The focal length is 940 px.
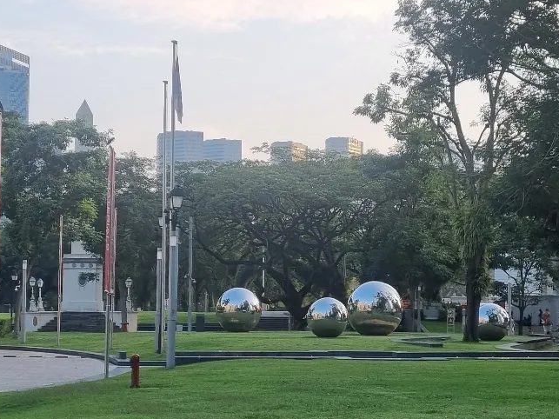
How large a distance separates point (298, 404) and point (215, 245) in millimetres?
45411

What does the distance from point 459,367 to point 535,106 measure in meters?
6.52

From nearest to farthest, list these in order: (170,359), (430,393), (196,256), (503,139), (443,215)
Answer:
(430,393)
(170,359)
(503,139)
(443,215)
(196,256)

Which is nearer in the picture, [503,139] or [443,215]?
[503,139]

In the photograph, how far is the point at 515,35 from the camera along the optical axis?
21311 millimetres

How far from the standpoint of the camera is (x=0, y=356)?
33.6m

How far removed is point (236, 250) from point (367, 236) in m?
11.1

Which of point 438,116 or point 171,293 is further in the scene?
point 438,116

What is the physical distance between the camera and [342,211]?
181ft

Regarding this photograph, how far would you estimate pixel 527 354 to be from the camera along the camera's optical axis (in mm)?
30225

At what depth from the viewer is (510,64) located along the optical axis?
2245 cm

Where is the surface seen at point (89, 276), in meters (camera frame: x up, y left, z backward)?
(-4.33, 12.38, -61.16)

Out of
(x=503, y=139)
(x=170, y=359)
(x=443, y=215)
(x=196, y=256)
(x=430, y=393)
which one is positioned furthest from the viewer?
(x=196, y=256)

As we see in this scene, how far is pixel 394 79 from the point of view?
3830 cm

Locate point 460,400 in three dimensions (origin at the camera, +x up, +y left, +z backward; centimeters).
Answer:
(-294, -279, -1431)

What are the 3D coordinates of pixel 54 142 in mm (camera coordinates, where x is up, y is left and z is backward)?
(3577, 11981, -50325)

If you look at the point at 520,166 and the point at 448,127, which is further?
the point at 448,127

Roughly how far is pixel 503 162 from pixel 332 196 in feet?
84.4

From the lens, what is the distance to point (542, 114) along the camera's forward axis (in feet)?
72.6

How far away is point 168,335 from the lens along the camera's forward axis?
926 inches

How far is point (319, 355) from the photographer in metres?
26.7

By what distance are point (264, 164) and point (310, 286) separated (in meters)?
7.99

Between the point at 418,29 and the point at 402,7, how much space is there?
829cm
